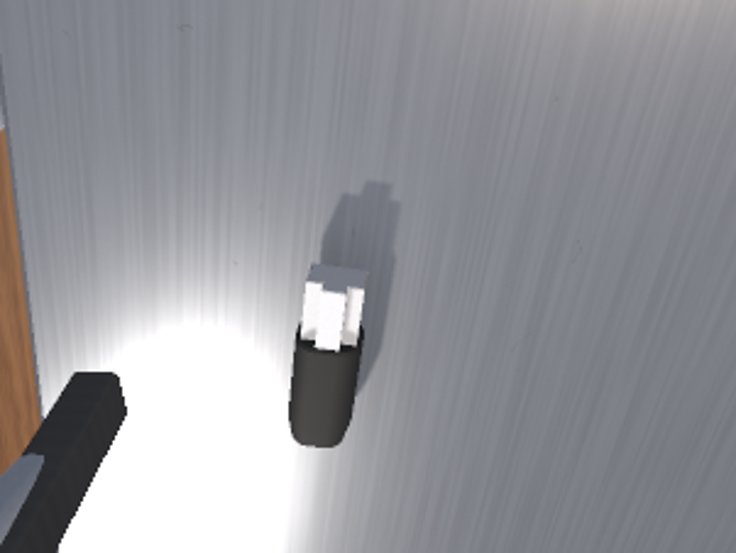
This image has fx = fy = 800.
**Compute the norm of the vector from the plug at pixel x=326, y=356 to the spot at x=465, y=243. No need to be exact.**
Roughly 37 millimeters.

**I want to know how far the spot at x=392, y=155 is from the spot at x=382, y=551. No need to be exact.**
Roughly 120 millimeters.

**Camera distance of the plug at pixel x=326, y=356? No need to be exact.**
Roughly 169 millimeters.

